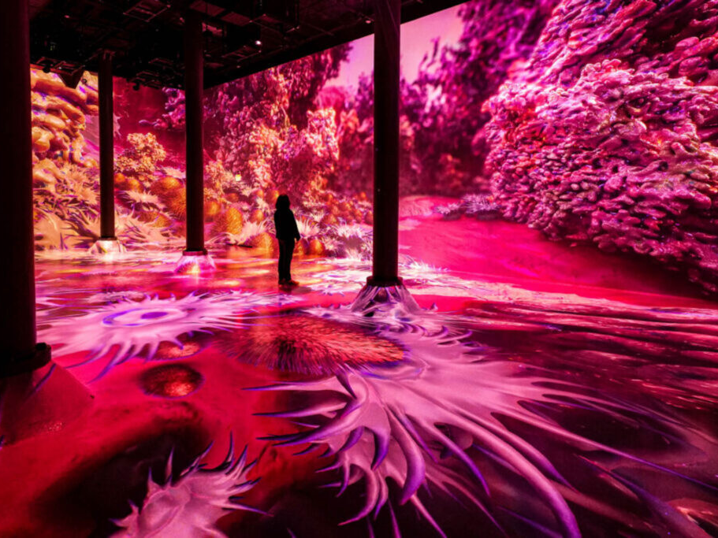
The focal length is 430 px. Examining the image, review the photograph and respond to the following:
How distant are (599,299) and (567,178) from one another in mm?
1800

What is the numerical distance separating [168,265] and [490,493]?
7632mm

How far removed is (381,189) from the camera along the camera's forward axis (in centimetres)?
430

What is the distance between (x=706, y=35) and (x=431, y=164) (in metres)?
3.60

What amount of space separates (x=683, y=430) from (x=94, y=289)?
19.4 feet

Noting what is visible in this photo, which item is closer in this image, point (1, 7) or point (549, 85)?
point (1, 7)

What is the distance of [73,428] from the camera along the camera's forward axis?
1.92 meters

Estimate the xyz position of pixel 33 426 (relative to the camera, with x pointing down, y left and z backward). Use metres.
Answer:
(0.70, 1.45, -1.87)

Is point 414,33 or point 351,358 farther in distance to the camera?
point 414,33

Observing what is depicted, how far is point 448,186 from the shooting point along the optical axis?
702cm

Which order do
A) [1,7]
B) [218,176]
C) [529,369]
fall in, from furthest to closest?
[218,176] → [529,369] → [1,7]

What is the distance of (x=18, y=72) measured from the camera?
6.44 ft

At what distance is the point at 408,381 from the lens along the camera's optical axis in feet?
8.40

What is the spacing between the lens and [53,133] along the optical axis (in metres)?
9.89

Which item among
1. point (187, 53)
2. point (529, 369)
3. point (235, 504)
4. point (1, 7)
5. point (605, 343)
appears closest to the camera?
point (235, 504)

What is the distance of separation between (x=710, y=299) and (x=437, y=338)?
3.71 m

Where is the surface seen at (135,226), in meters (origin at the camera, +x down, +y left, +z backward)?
(-1.11, 5.83, -11.00)

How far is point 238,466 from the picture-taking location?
1662 mm

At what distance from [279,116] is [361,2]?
341 centimetres

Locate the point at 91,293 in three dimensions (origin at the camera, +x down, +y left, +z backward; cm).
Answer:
(30, 324, -511)

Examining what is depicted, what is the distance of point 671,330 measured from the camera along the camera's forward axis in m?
3.83

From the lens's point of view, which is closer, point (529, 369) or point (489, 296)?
point (529, 369)

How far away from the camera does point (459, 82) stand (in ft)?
22.6
